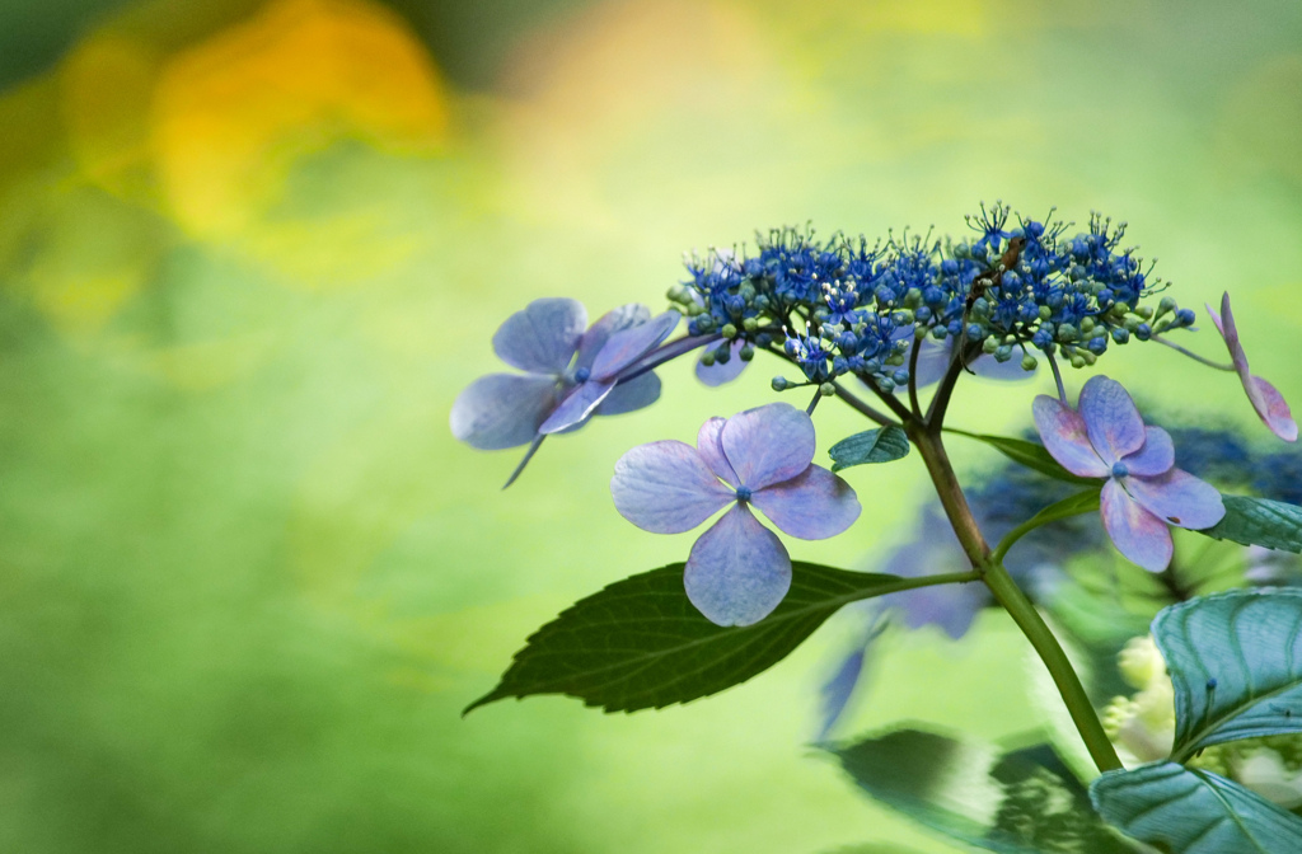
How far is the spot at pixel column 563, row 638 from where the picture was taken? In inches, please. 7.3
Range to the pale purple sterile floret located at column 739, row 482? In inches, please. 6.6
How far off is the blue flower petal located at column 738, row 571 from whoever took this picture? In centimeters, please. 16.1
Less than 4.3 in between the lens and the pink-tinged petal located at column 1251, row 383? No.
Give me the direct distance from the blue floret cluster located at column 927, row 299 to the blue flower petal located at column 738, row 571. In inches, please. 1.7
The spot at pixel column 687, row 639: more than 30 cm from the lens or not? No.
